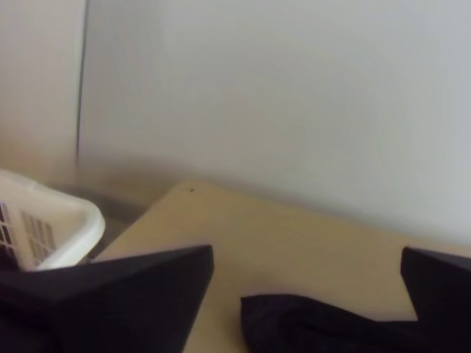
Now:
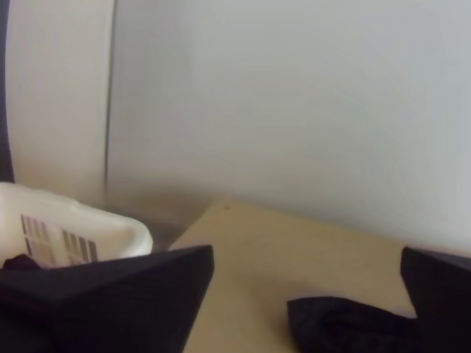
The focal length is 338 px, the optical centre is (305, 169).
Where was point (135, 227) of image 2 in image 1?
[88, 209]
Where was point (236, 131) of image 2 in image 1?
[207, 108]
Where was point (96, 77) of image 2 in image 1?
[69, 52]
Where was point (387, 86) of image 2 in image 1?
[369, 63]
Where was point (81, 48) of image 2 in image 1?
[55, 22]
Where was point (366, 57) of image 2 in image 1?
[347, 31]
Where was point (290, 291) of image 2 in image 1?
[247, 286]
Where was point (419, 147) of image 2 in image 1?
[402, 129]
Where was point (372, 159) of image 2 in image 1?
[351, 141]
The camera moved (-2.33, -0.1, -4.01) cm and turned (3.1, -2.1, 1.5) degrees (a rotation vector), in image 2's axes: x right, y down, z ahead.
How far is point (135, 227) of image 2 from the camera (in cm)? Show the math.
In image 1: (88, 209)
Lens distortion: too large to triangulate
Estimated depth ≈ 35.6 cm
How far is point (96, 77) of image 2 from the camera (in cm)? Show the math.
In image 1: (69, 52)
Lens distortion: too large to triangulate
Estimated depth ≈ 65.3 cm
